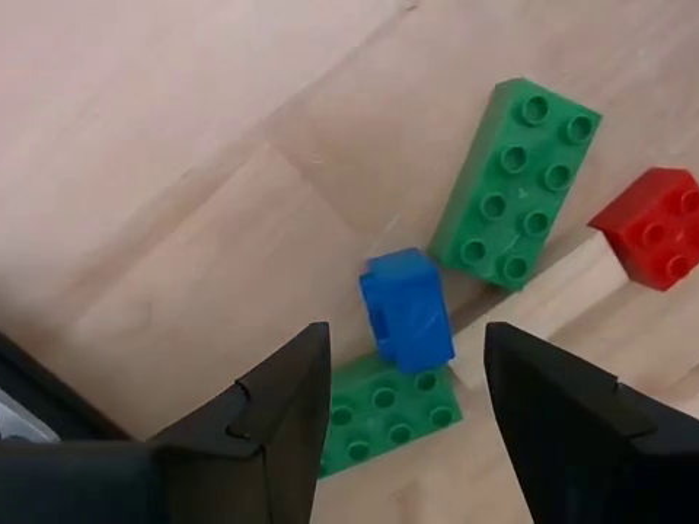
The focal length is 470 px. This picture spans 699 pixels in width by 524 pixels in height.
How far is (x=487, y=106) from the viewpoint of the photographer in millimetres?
164

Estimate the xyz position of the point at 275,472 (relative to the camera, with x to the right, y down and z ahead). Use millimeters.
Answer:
(-11, 31, 70)

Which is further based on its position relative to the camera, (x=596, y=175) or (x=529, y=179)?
(x=596, y=175)

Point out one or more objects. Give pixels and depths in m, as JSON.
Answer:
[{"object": "long green block", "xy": [517, 184], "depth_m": 0.152}, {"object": "pale bar", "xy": [552, 291], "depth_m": 0.168}, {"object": "red square block", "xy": [660, 226], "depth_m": 0.160}, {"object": "small blue block", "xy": [408, 309], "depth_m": 0.147}]

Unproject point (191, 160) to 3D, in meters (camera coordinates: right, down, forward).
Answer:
(-0.053, -0.034, 0.160)

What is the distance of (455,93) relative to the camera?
0.162 meters

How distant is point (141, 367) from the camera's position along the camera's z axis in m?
0.178

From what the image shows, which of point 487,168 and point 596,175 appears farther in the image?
point 596,175

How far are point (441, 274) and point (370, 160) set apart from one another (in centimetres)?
5.0

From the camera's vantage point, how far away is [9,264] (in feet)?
0.539

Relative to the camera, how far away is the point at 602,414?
2.47 inches

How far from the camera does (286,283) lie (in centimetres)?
17.4

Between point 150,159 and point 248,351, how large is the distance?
0.077 m

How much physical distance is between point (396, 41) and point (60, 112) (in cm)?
11.2

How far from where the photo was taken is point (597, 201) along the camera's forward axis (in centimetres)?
17.6

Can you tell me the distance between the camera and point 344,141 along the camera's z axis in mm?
163

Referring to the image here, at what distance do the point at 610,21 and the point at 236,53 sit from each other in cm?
12.8
